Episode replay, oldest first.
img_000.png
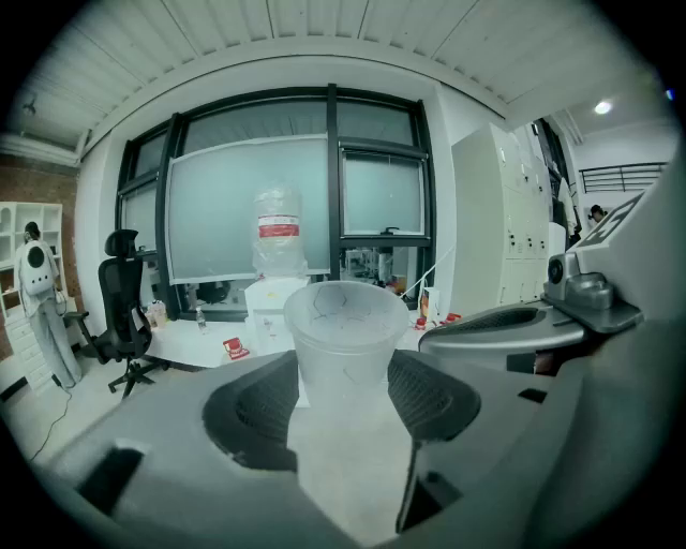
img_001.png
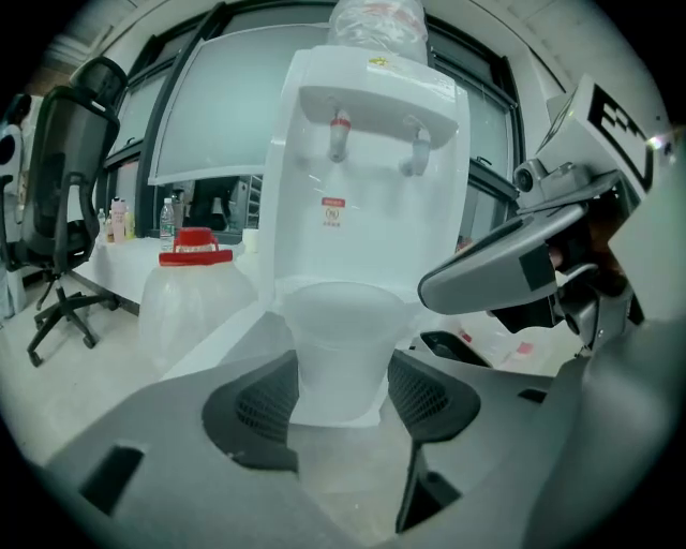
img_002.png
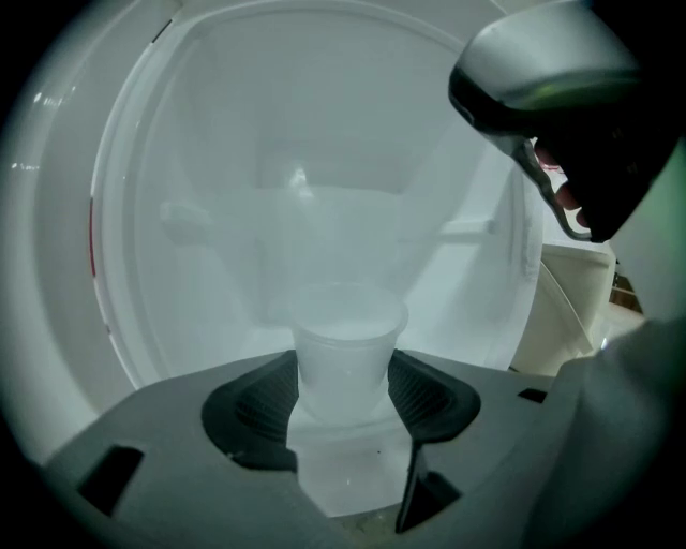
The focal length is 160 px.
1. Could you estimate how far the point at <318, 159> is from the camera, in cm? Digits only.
18.7
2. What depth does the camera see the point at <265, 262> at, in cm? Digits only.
19.8
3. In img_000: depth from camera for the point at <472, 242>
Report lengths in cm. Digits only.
97.3
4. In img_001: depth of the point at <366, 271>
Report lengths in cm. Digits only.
25.5
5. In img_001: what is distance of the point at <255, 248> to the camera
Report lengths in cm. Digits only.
58.9
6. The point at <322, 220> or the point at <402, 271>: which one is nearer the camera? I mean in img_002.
point at <322, 220>
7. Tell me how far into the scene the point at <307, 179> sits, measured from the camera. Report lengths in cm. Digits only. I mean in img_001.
21.2
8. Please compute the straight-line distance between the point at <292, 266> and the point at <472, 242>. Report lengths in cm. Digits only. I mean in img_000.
120.6
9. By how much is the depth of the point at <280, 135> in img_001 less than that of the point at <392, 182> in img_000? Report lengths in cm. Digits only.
115.2
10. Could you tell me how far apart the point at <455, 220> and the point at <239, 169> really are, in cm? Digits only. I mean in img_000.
183.2
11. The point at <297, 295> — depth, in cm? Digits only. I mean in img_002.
21.1
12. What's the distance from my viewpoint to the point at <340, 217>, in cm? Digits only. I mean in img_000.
125.3
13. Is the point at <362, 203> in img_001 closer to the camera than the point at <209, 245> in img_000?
yes
